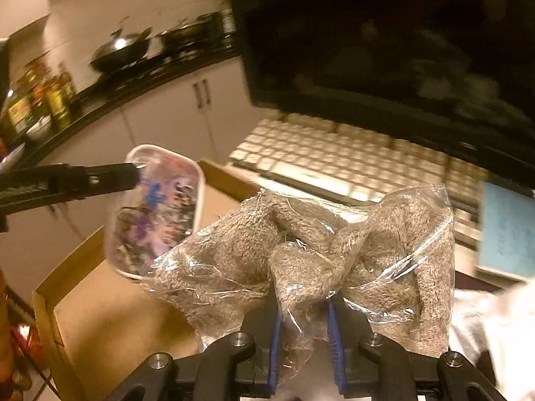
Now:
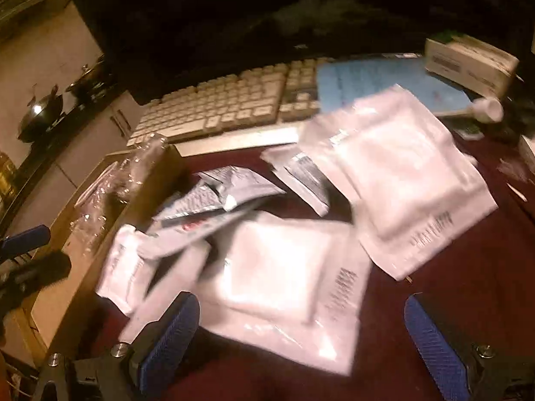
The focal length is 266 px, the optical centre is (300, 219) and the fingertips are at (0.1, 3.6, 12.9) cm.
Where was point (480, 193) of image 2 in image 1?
out of view
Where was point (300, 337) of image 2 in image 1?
out of view
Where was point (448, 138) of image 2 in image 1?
out of view
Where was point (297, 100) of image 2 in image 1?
[456, 217]
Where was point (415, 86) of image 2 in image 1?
out of view
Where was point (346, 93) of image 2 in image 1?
[506, 237]
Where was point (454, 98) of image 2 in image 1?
out of view
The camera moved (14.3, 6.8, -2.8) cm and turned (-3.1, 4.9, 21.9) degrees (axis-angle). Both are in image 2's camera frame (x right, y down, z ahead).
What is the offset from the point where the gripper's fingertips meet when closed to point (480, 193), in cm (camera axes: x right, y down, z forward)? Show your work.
Match in image 1: out of view, so can't triangulate
Estimated depth: about 17.4 cm
Right of the camera: about 14.2 cm
Down from the camera: about -2.0 cm
From the fingertips = (right, down, depth) - fingertips = (14.2, -2.0, 17.4) - (0.1, 3.6, 12.9) = (14.1, -5.6, 4.5) cm
If I closed now, would that point be between the fingertips? no
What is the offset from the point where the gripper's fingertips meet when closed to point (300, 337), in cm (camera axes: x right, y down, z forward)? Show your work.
Match in image 1: out of view, so can't triangulate
Estimated depth: about 13.3 cm
Right of the camera: about 0.0 cm
Down from the camera: about 6.4 cm
From the fingertips = (right, down, depth) - fingertips = (0.0, 6.4, 13.3) - (0.1, 3.6, 12.9) = (-0.1, 2.8, 0.4) cm
If I closed now, would that point be between the fingertips? no
